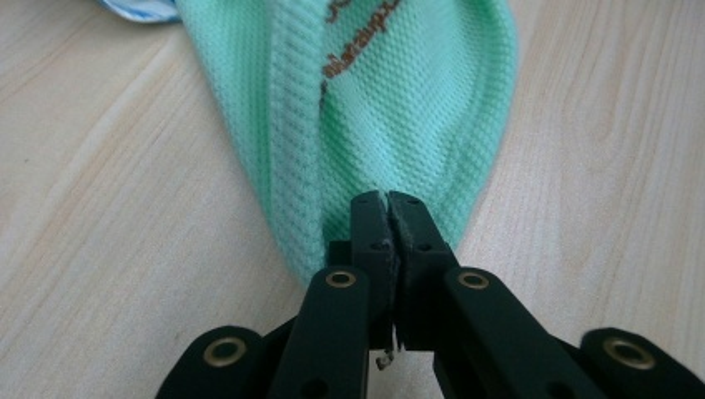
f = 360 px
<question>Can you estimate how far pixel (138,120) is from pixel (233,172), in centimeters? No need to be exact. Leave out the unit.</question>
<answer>4</answer>
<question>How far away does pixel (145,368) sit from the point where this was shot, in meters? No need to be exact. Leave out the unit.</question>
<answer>0.10</answer>
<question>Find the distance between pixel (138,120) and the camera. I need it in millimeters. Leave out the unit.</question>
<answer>120</answer>
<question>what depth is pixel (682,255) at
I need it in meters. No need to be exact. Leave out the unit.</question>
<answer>0.12</answer>
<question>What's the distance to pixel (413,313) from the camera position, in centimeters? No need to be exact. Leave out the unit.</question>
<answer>8</answer>
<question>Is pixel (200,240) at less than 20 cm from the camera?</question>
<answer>yes</answer>
